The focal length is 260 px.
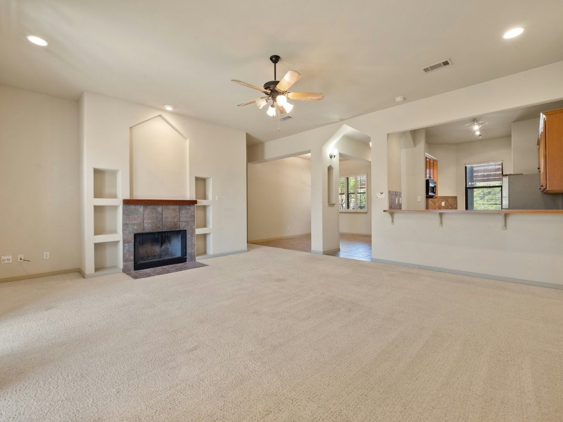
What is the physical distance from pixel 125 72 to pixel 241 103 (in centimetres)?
183

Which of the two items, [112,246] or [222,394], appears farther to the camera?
[112,246]

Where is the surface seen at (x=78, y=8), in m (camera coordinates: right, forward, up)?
(-1.92, 2.44, 1.91)

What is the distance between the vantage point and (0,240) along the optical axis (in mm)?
3993

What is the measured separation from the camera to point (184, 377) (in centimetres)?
170

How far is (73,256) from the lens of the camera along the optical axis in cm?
466

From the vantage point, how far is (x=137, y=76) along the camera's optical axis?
374 cm

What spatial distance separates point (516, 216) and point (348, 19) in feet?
11.8

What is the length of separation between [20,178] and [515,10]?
678cm

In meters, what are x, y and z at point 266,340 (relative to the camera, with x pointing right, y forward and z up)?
(-0.12, 2.17, -1.07)

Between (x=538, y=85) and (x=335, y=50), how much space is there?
9.43 feet

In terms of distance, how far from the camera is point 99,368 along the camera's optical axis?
179 cm

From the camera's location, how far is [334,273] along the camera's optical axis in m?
4.33

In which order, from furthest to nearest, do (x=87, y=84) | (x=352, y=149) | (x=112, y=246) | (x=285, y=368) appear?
(x=352, y=149) > (x=112, y=246) > (x=87, y=84) > (x=285, y=368)

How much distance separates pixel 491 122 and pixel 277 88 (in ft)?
18.2

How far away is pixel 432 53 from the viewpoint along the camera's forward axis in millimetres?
3255

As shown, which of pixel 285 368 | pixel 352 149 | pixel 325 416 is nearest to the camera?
pixel 325 416

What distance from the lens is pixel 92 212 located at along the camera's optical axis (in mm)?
4328

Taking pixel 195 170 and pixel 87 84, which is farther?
pixel 195 170

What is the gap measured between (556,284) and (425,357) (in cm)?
309

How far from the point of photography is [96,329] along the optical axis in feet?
7.84

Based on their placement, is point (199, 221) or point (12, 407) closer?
point (12, 407)

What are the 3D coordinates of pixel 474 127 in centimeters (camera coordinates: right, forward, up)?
(448, 618, 194)
